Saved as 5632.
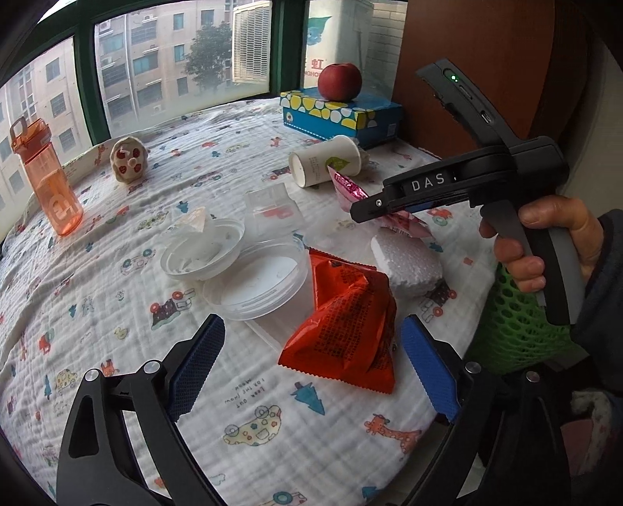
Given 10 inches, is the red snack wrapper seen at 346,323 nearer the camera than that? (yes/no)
yes
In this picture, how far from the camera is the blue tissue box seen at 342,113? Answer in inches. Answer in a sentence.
It's roughly 14.4 inches from the lens.
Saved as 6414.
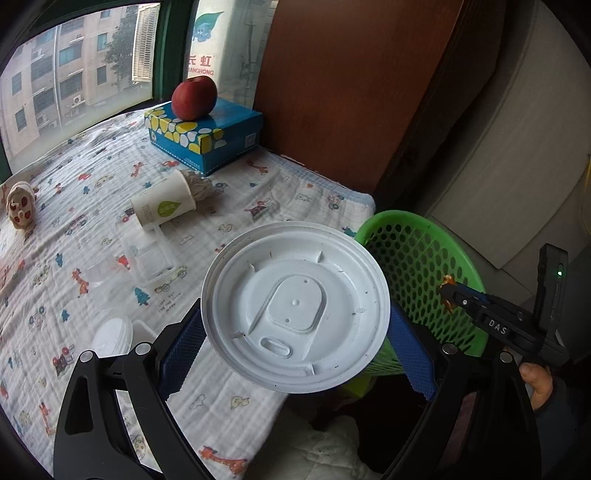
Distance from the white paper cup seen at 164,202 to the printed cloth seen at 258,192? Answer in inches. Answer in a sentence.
It's about 6.3 inches.
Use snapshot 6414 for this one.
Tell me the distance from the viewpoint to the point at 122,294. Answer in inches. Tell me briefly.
Somewhere near 8.5 inches.
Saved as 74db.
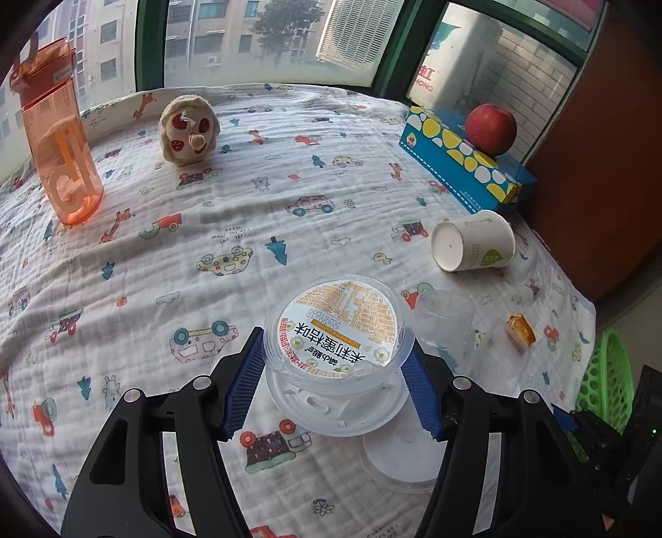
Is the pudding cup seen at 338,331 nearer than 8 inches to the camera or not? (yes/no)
yes
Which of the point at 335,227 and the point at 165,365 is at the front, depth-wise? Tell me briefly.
Going with the point at 165,365.
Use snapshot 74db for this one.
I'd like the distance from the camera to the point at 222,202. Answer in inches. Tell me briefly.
9.4 inches.
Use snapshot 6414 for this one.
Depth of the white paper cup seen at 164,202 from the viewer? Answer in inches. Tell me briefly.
Estimated at 10.3 inches.
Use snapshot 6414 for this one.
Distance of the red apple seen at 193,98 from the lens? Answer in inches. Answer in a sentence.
That's 12.0 inches.
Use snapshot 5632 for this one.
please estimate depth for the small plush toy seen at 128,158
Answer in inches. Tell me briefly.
12.0 inches.
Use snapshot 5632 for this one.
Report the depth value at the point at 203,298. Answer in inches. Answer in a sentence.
Its depth is about 8.2 inches.
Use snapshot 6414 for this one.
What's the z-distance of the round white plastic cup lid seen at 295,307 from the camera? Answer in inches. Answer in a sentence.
It's about 4.3 inches away.
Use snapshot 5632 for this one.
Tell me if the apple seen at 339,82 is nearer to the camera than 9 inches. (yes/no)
no
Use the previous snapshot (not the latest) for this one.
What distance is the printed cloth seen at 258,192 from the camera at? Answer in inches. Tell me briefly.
14.7 inches, roughly.
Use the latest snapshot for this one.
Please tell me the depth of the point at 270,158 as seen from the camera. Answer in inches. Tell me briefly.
Around 12.1 inches.
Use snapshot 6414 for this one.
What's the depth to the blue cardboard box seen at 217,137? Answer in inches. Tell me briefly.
Looks like 13.2 inches.
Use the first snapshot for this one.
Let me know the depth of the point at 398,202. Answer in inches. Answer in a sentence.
The point at 398,202 sits about 5.8 inches away.
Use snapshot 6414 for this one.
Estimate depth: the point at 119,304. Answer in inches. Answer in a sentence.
I'd say 8.1 inches.
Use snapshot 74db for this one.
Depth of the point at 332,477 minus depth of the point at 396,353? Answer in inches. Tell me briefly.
Roughly 1.0 inches farther from the camera.
